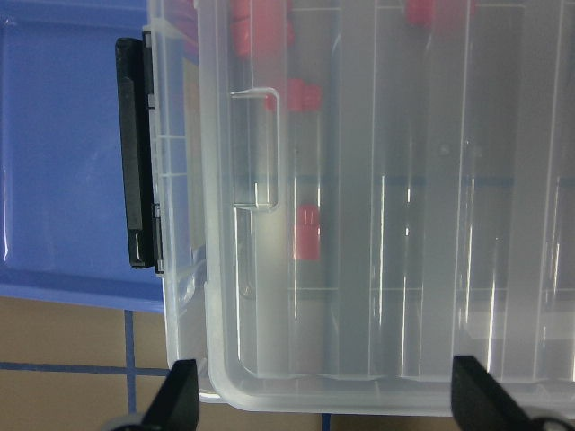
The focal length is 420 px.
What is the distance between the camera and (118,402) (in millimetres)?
513

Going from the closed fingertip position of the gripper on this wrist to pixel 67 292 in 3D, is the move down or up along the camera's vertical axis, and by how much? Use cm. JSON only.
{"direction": "down", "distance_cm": 2.7}

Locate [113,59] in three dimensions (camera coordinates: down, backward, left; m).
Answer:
(-0.171, -0.452, 0.191)

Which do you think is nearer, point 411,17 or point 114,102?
point 411,17

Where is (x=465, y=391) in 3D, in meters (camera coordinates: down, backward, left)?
(0.056, -0.134, -0.056)

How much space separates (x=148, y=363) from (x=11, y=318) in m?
0.175

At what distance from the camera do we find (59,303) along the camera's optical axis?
0.496 m

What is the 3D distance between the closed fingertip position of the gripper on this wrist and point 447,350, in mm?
151

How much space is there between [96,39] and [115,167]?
13.8 centimetres

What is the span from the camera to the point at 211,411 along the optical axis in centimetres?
50.6

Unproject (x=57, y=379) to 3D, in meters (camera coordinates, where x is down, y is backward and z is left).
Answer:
(0.200, -0.512, 0.287)

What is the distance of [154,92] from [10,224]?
0.314 metres

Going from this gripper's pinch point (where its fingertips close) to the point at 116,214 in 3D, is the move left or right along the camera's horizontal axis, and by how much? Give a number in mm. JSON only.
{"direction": "left", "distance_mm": 211}

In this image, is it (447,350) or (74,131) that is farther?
(74,131)

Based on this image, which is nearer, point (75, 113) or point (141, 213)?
point (141, 213)

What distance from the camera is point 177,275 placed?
313 mm

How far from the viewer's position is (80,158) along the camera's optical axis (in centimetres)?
46.9

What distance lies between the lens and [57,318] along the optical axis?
1.638 ft

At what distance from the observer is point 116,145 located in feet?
1.526

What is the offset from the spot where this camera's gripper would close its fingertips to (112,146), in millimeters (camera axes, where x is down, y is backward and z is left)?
(-136, -305, 210)

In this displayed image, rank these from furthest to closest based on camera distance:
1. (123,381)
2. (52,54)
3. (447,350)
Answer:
(123,381) > (52,54) > (447,350)

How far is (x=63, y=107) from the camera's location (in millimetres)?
462

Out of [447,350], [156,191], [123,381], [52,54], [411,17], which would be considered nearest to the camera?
[411,17]

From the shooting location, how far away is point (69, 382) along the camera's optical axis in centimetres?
51.2

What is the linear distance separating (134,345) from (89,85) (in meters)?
0.303

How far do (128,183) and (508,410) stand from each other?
0.955ft

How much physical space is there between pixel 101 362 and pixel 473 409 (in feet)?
1.600
